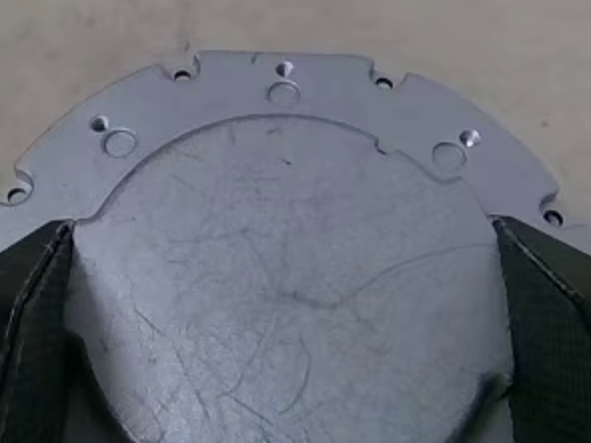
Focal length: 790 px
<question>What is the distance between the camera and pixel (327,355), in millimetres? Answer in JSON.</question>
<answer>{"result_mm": 97}</answer>
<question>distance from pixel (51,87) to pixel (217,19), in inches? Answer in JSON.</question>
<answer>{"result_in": 1.7}</answer>
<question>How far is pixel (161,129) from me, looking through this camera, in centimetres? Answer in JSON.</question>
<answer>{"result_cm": 11.3}</answer>
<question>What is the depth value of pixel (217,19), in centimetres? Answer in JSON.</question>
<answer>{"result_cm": 18.2}</answer>
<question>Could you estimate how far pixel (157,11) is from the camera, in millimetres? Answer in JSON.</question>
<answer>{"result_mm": 182}</answer>
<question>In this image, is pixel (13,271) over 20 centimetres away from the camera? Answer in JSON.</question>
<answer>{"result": false}</answer>
